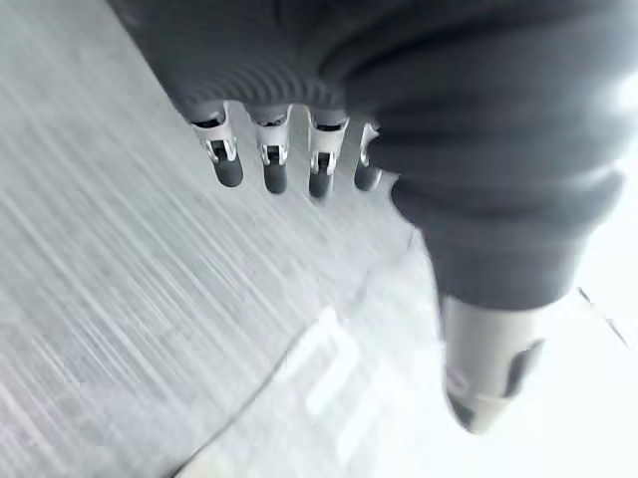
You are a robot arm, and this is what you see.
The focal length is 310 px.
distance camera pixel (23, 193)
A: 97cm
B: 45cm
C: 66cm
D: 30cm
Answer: C
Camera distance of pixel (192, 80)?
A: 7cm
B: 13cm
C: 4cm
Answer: A
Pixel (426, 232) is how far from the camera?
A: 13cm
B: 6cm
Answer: B
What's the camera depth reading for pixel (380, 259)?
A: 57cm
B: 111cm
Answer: B
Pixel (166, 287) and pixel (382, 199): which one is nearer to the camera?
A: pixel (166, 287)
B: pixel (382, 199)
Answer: A
